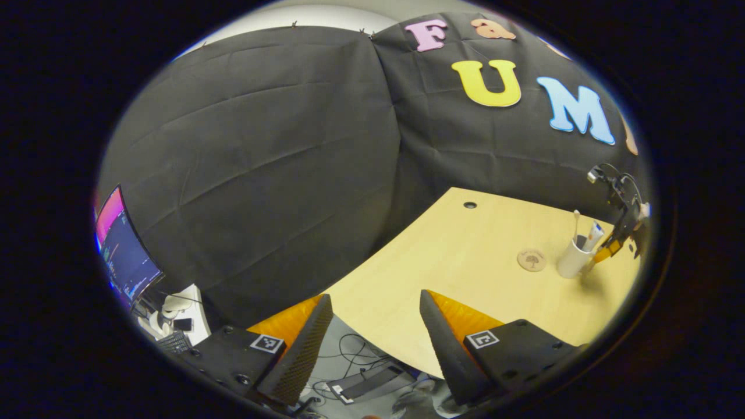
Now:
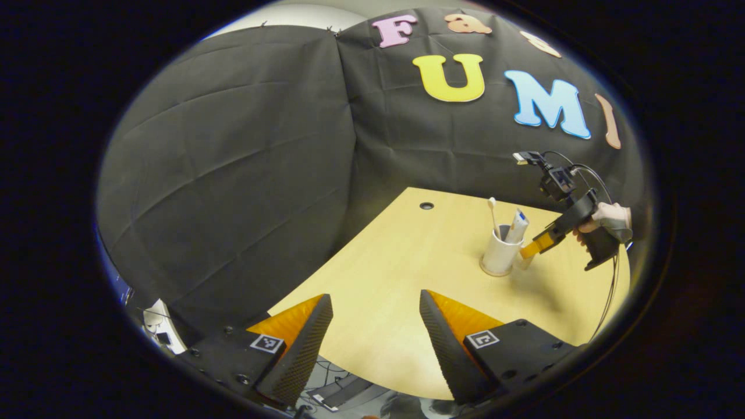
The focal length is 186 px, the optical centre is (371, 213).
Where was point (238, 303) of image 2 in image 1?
[278, 291]
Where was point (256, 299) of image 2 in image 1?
[296, 290]
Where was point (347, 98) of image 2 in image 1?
[391, 99]
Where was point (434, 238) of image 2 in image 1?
[477, 235]
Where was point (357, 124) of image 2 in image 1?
[401, 125]
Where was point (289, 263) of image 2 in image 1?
[333, 256]
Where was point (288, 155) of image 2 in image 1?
[339, 153]
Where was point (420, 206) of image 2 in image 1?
[464, 205]
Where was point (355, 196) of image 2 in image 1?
[400, 194]
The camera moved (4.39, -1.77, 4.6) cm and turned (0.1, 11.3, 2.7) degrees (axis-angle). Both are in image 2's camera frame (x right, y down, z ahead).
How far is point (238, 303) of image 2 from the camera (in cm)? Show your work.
Match in image 1: (278, 291)
Lens distortion: too large to triangulate
Depth: about 59.0 cm
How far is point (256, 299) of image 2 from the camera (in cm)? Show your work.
Match in image 1: (296, 290)
Lens distortion: too large to triangulate
Depth: about 68.0 cm
